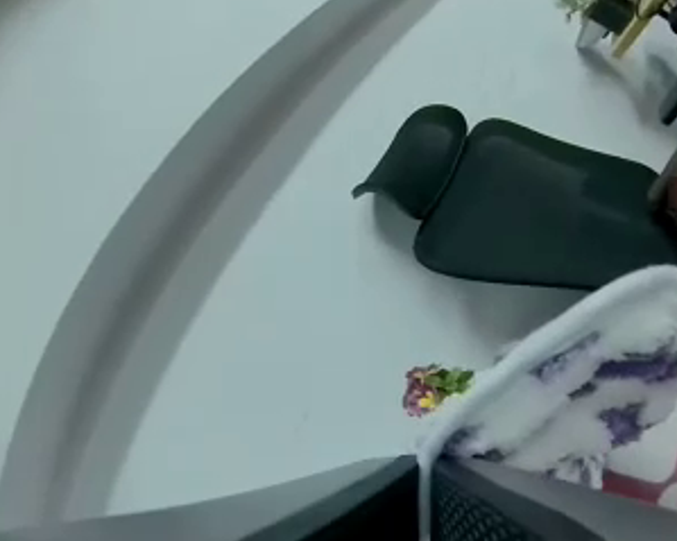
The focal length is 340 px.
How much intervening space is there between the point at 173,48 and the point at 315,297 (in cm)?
68.2

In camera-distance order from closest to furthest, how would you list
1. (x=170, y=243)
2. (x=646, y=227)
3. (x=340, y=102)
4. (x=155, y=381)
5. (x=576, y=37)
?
(x=646, y=227) < (x=155, y=381) < (x=170, y=243) < (x=340, y=102) < (x=576, y=37)

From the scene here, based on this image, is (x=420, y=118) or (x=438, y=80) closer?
(x=420, y=118)

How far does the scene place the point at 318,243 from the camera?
0.731 meters

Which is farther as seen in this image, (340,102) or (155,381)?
(340,102)

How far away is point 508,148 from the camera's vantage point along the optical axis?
68.8cm

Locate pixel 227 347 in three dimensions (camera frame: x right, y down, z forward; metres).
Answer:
(-0.219, 0.147, 0.667)

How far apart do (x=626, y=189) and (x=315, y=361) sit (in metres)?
0.743

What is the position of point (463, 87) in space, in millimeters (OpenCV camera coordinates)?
(337, -542, 885)

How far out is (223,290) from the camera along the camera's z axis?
0.705 metres

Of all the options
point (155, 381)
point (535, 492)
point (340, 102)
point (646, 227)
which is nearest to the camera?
point (535, 492)

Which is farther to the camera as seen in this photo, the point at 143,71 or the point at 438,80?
the point at 438,80

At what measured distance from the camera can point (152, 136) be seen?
64.4 cm

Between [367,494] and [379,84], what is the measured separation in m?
0.993

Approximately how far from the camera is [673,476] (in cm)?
13.3

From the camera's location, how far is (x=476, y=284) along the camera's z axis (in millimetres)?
690

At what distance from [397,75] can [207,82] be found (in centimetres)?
51.1

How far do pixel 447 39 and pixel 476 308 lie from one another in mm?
892

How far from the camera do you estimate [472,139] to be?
0.735 m

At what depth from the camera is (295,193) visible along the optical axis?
0.772 meters

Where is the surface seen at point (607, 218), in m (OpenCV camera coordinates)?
(0.502, -0.109, 0.515)

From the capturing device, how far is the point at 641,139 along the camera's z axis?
0.836 meters

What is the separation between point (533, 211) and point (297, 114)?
0.618 meters
